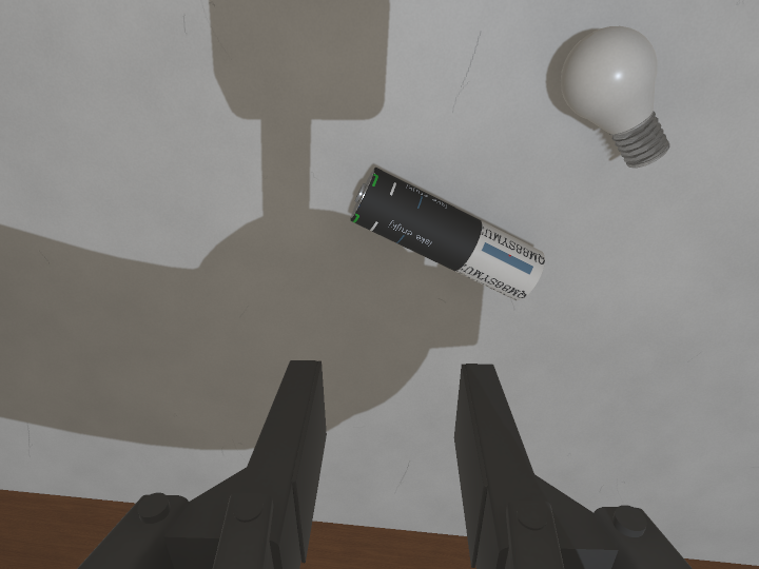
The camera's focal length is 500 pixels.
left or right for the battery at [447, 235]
From what I can see, right.
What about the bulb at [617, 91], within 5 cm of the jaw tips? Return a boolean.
false
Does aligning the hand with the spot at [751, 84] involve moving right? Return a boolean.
true
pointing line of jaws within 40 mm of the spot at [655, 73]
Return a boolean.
false
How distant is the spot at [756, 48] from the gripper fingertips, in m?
I'd put it at 0.161 m.
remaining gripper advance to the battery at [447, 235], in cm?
Roughly 6.8 cm.
